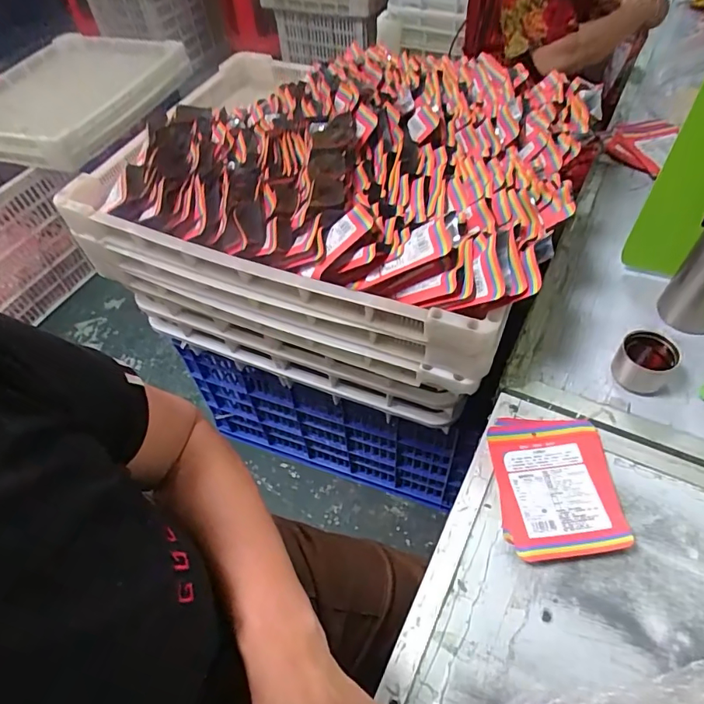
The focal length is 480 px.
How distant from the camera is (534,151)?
24.60 inches

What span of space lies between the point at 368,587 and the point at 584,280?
0.507 meters

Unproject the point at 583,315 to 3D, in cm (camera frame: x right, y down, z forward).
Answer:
(31.7, -5.0, 65.3)

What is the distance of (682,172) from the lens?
0.588m

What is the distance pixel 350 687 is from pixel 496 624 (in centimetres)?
20.1

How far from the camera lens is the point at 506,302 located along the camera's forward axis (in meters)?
0.508

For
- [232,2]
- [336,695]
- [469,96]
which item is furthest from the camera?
[232,2]

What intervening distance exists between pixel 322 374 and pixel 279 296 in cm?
21.3

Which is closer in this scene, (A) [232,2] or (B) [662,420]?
(B) [662,420]

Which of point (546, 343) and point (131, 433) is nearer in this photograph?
point (131, 433)

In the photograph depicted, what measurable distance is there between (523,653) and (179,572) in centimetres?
32.7

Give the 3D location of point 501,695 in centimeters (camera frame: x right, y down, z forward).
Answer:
(12.9, 29.6, 41.2)

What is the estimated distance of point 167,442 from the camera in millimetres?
380

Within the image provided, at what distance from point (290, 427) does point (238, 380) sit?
17.8cm

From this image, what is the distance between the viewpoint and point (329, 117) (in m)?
0.654

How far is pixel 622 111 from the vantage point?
91.0 cm

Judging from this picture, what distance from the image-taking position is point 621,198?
2.528 feet

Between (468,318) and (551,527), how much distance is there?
0.228 metres

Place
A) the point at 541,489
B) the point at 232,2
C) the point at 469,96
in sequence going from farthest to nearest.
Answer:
the point at 232,2
the point at 469,96
the point at 541,489

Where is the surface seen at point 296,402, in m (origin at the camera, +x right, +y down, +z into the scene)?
(-0.114, 0.103, 0.984)

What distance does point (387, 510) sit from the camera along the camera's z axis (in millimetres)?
1148

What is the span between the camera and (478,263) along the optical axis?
20.27 inches

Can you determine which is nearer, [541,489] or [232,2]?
[541,489]
